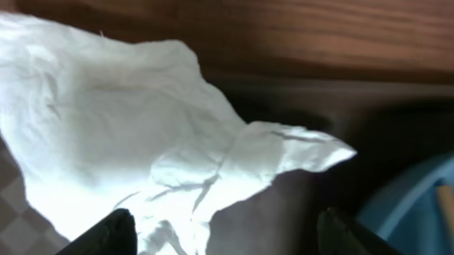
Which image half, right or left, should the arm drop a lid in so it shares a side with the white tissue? left
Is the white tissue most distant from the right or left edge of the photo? right
